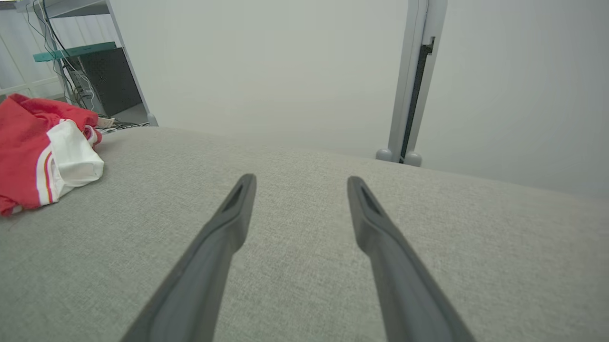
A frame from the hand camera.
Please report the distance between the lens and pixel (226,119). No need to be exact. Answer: It's 79 centimetres away.
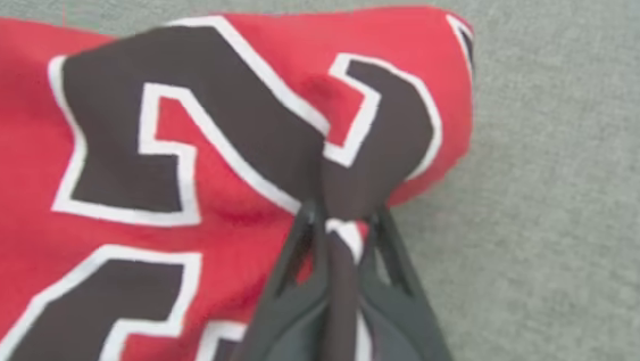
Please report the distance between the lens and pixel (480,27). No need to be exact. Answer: It's 20 centimetres away.
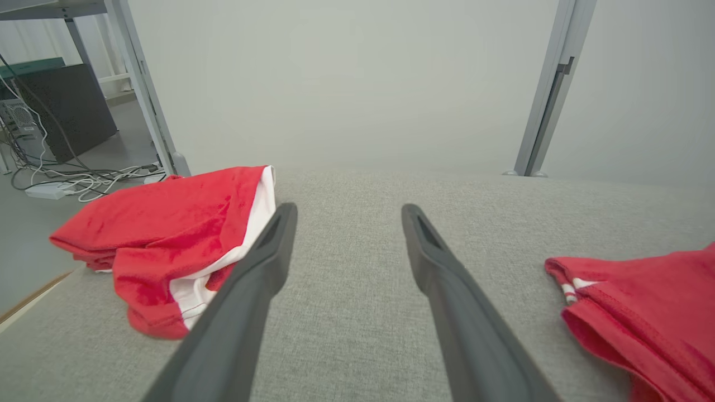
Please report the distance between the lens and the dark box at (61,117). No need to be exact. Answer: It's 130 centimetres away.
